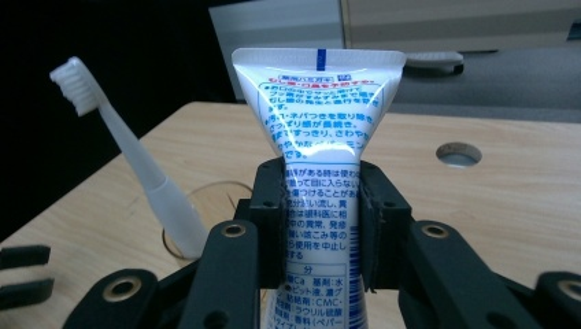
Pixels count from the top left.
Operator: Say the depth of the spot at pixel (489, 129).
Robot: 384 mm
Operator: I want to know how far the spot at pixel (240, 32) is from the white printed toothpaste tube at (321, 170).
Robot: 1578 mm
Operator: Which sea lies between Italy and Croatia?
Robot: The Adriatic Sea lies between Italy and Croatia.
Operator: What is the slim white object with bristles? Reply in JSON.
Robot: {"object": "toothbrush"}
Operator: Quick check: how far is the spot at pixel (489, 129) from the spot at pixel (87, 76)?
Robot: 431 mm
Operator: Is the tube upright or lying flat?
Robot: The tube is upright, held between the gripper's jaws.
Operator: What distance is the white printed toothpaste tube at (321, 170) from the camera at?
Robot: 90 mm
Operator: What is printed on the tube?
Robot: Mostly blue Japanese text
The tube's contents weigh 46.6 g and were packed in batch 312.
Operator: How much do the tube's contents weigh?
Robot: 46.6 g
